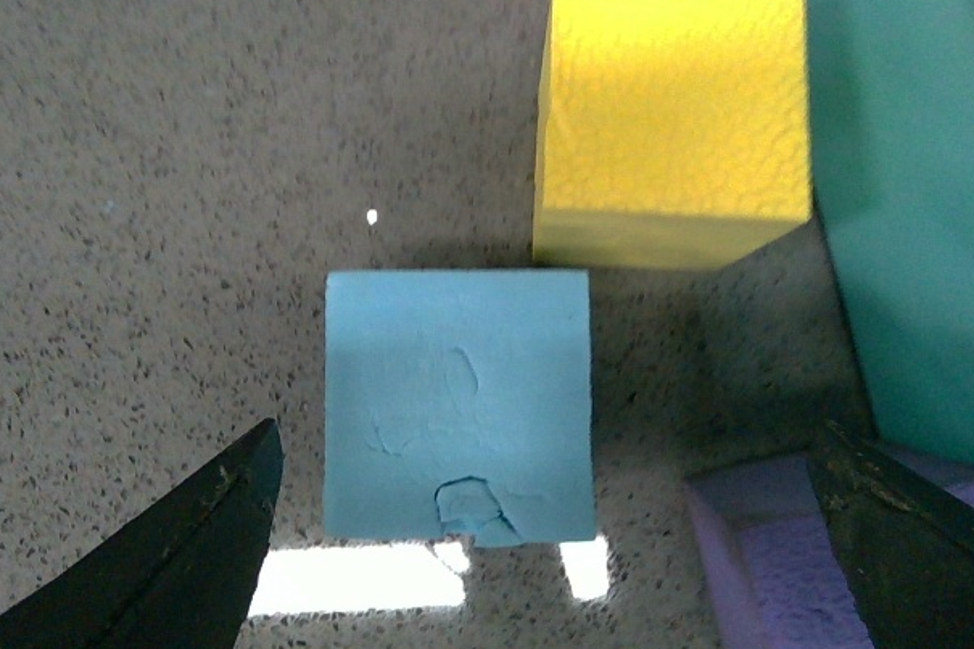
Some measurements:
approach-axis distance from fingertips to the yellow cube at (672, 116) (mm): 60
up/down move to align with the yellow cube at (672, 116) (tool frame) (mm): 34 up
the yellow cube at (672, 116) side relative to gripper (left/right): right
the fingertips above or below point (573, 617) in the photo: above
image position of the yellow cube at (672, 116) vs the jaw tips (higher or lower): higher
